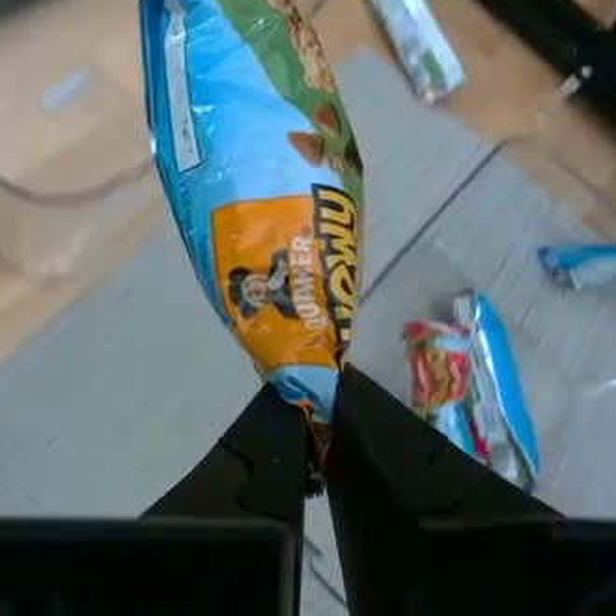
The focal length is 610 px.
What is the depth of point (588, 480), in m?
0.382
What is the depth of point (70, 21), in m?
0.413
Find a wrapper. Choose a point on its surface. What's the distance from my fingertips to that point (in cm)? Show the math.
Where the fingertips would meet: at (285, 392), depth ≈ 11.0 cm
Wrapper: at (254, 146), depth ≈ 9.7 cm
Ahead = object depth − fingertip depth = 9.7 − 11.0 = -1.3 cm
Right of the fingertips ≈ -0.6 cm
Down from the fingertips ≈ -4.2 cm
Straight-line distance = √(ahead² + right² + down²) = √((-1.3)² + (-0.6)² + (-4.2)²) = 4.4 cm
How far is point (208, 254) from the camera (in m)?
0.097
